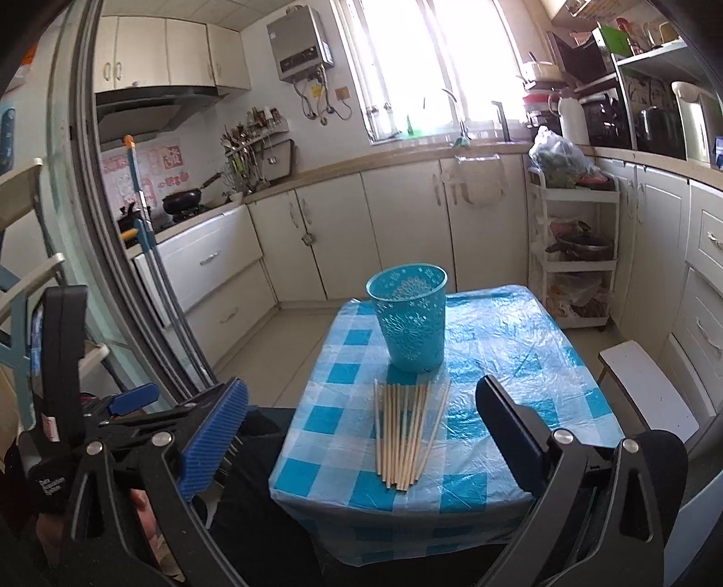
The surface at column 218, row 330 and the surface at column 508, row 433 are 1.45 m apart.
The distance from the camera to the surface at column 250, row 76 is 1.46 m.
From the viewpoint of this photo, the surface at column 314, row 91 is 1.43 m away.
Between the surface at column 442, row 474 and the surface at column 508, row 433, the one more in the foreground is the surface at column 508, row 433.
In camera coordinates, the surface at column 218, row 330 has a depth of 1.29 m.
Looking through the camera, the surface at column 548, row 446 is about 0.07 m away.
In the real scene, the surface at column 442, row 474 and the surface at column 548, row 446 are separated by 0.28 m, point to point.
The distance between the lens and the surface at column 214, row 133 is 1.63 m.
